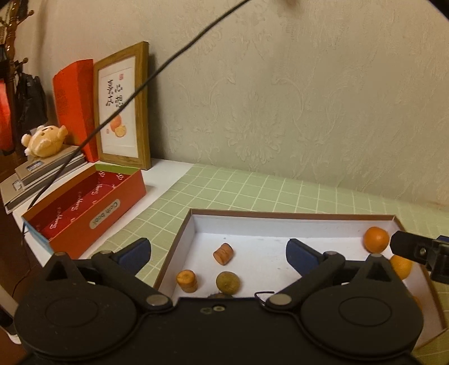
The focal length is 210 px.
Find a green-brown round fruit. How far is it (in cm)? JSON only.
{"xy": [228, 282], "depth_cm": 21.7}
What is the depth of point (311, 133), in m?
0.402
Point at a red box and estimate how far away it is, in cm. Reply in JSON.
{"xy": [73, 82], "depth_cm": 49.8}
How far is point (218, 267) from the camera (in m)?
0.263
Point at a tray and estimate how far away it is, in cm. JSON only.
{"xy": [258, 237], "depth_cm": 30.2}
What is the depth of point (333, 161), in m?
0.407
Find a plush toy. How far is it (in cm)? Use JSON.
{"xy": [45, 142], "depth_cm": 52.1}
